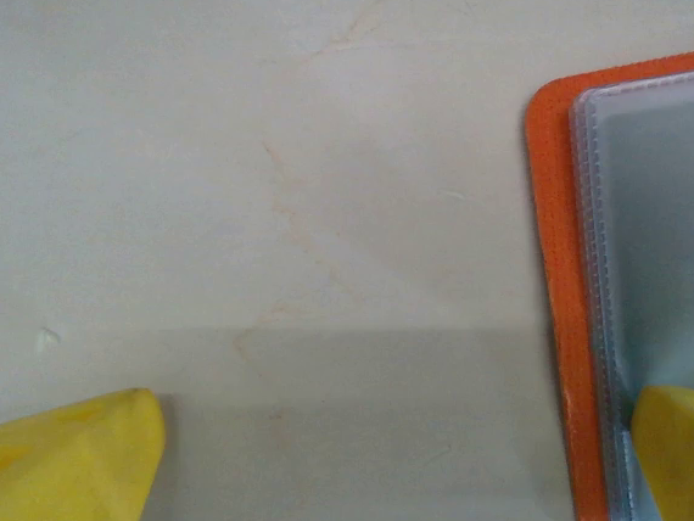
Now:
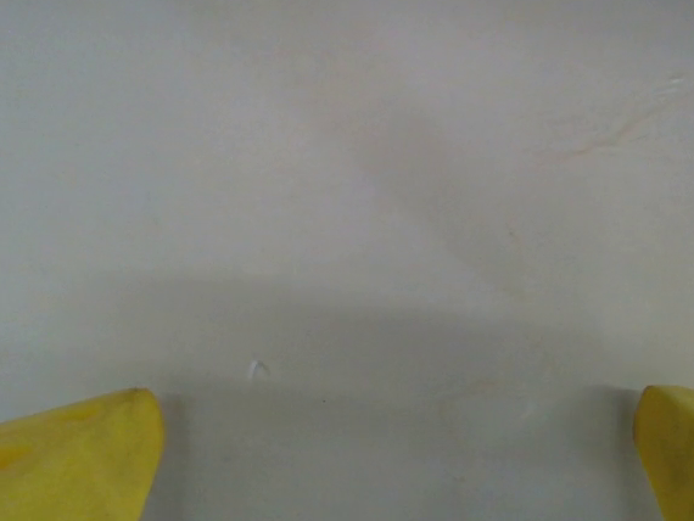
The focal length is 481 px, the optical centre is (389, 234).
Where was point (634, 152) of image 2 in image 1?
[371, 45]
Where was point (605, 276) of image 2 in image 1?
[371, 177]
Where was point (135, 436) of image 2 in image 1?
on the gripper
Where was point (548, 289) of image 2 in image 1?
[317, 200]
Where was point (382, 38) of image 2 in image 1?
out of view
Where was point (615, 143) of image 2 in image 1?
[349, 39]
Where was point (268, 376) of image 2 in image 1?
[59, 342]
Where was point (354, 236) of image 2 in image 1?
[113, 180]
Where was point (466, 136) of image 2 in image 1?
[201, 58]
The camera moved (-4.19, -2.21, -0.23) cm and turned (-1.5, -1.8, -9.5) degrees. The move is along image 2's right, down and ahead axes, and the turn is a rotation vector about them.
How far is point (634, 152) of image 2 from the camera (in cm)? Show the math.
Match in image 1: (371, 45)
Lens distortion: small
Without the rotation = (371, 45) rotated by (1.5, 1.8, 9.5) degrees = (419, 31)
Shift in x = 419 - 634 = -215 px
Pixels from centre = 419 - 389 = 30 px
Depth = (focal length * move right - pixels from centre * move ahead) / shift = (481 * (-4.19) - 30 * (-0.23)) / (-215) = (-2015.39 - (-6.9)) / (-215) = -2008.49 / (-215) = 9.3 cm
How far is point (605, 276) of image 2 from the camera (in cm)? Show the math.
Match in image 1: (371, 177)
Lens distortion: small
Without the rotation = (371, 177) rotated by (1.5, 1.8, 9.5) degrees = (397, 163)
Shift in x = 397 - 605 = -208 px
Pixels from centre = 397 - 389 = 8 px
Depth = (focal length * move right - pixels from centre * move ahead) / shift = (481 * (-4.19) - 8 * (-0.23)) / (-208) = (-2015.39 - (-1.84)) / (-208) = -2013.55 / (-208) = 9.7 cm
